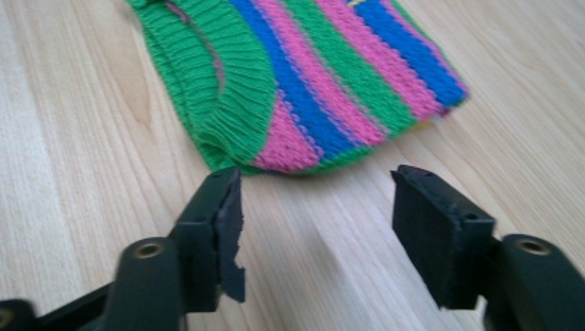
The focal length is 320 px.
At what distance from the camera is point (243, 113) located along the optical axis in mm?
134

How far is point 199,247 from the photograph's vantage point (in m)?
0.068

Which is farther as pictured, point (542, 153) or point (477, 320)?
point (542, 153)

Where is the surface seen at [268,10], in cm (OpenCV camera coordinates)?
(-1.2, -8.0, 16.1)

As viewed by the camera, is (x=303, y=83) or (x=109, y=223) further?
(x=303, y=83)

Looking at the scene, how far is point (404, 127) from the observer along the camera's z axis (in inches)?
5.36

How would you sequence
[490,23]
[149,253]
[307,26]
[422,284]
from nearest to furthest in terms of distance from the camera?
[149,253] → [422,284] → [307,26] → [490,23]

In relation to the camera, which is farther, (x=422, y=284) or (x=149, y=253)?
(x=422, y=284)

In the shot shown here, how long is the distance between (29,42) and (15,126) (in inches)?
1.78

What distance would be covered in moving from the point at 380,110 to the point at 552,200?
0.362 feet

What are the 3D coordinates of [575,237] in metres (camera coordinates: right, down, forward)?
(0.143, 0.037, 0.158)

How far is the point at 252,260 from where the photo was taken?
12.9cm

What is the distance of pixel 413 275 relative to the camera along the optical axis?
13.5 cm

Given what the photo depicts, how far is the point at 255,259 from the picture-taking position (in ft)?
0.423

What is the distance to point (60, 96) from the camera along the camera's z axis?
138 mm

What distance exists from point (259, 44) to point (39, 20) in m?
0.107

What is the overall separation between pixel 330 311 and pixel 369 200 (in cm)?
5.1

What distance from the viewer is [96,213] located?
0.122 metres

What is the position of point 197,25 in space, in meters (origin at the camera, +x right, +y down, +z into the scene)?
(-0.047, -0.069, 0.155)

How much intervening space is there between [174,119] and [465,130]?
15.2cm

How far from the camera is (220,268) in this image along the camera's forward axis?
72 millimetres

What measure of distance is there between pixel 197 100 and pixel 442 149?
125mm

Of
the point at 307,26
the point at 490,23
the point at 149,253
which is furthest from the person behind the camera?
the point at 490,23
